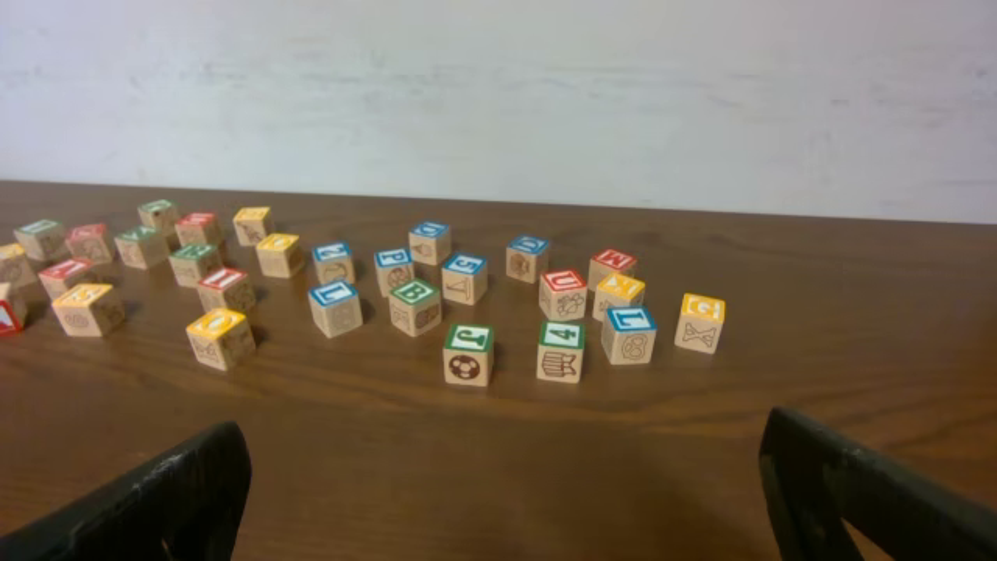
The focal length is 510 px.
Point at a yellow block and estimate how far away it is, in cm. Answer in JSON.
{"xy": [701, 306], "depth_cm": 37.8}
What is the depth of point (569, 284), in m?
0.404
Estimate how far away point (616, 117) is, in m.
0.559
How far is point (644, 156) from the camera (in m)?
0.577
